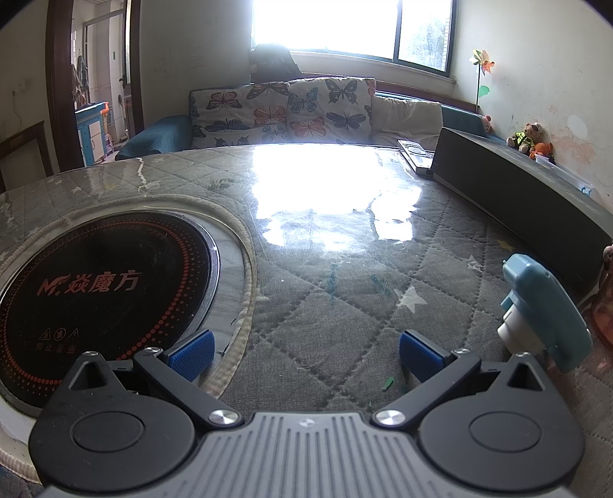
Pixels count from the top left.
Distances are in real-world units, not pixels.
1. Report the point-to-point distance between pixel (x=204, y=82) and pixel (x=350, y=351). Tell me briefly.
Pixel (x=204, y=82) and pixel (x=350, y=351) are 2.06 m apart.
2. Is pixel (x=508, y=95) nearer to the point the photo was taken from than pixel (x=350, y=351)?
No.
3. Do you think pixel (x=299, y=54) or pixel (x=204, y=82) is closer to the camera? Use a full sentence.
The nearer to the camera, of pixel (x=299, y=54) and pixel (x=204, y=82), is pixel (x=204, y=82).
